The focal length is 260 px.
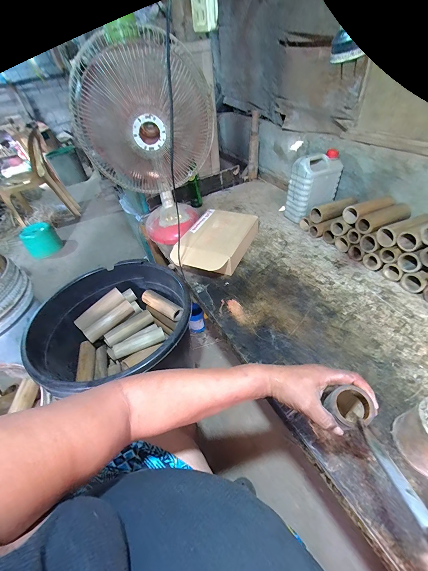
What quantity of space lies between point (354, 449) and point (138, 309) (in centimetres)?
79.6

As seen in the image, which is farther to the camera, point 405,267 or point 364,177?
point 364,177

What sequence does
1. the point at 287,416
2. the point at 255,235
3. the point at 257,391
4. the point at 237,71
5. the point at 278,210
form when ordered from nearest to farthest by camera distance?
the point at 257,391 < the point at 287,416 < the point at 255,235 < the point at 278,210 < the point at 237,71

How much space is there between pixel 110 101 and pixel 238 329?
79.5cm

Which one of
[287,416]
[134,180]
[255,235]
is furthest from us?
[255,235]

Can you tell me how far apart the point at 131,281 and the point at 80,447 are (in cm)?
78.8

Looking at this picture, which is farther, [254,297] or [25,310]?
[25,310]

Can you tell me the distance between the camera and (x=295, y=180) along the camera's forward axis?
94.3cm

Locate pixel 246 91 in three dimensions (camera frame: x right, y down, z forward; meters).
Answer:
(0.173, -1.048, 1.386)

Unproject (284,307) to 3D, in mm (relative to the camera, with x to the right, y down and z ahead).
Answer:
(195, 62, 708)

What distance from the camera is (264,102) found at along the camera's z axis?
125.1 cm

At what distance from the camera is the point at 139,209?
4.500ft

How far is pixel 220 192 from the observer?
1.267 meters

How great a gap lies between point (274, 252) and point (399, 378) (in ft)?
1.670

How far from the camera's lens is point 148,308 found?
982 mm

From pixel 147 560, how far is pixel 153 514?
46mm

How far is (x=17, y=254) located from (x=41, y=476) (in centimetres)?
235.3

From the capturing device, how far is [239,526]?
267 millimetres

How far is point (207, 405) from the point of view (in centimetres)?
37.5

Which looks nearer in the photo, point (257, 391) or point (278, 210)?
point (257, 391)

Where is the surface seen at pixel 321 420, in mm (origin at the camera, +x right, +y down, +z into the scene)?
(144, 182, 345)

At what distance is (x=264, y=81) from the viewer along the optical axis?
119.8 cm

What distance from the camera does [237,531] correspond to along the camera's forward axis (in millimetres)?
263
